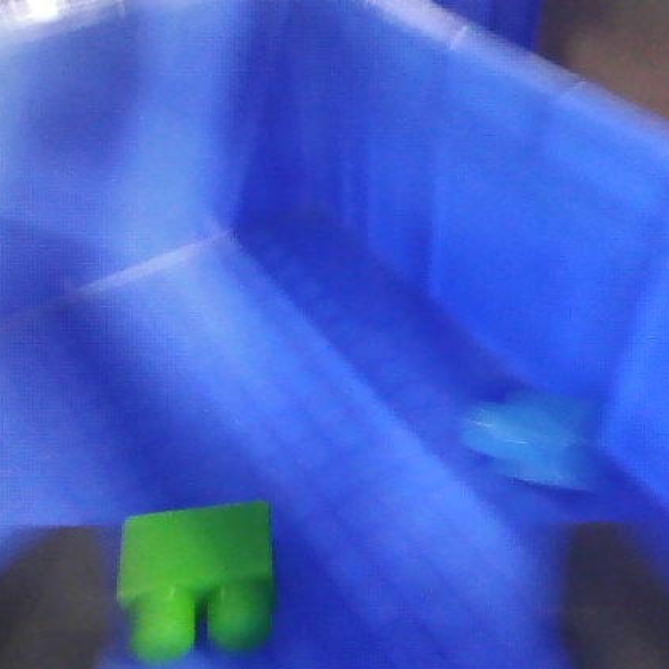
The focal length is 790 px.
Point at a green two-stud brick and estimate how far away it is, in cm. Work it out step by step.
Position in the image: (194, 564)
Endpoints: (119, 592), (272, 575)
Span in the image = sqrt((272 - 119)^2 + (592 - 575)^2) = 154 px
Actual span: about 6.4 cm
Distance from the camera = focal length * actual span / span in the image = 790 * 6.4 / 154 = 32.8 cm
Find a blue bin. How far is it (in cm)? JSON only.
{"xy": [170, 255], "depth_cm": 52.9}
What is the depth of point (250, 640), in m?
0.336
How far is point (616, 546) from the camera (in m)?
0.100
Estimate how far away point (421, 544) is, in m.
0.375
